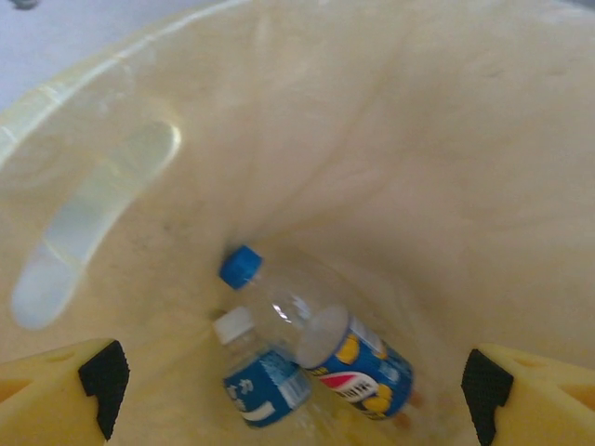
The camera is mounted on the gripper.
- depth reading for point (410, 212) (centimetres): 23.4
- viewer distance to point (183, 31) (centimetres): 11.5
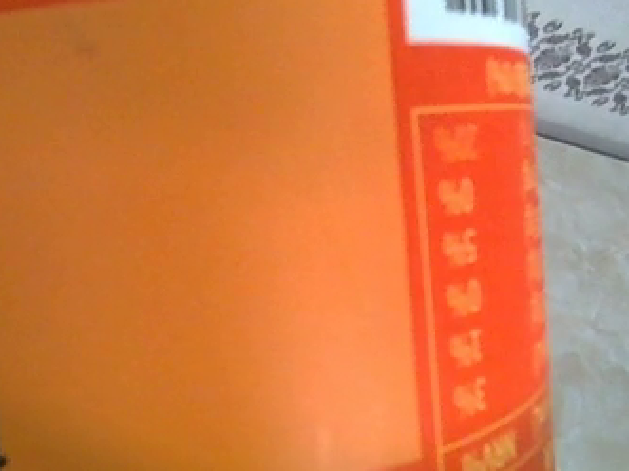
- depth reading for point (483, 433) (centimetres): 6.0
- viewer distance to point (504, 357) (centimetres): 6.3
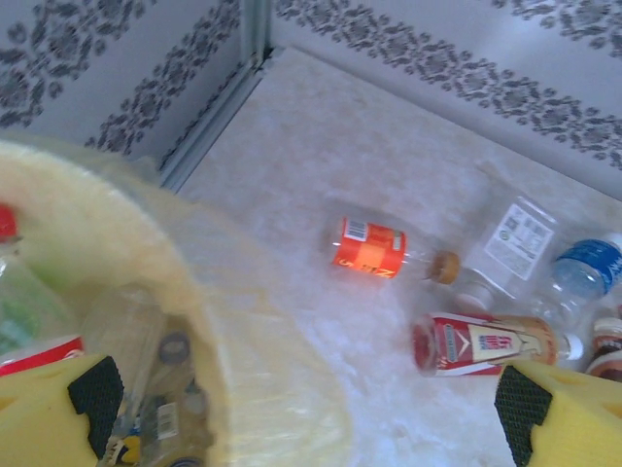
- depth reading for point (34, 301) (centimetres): 23.0
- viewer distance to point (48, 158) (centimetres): 16.7
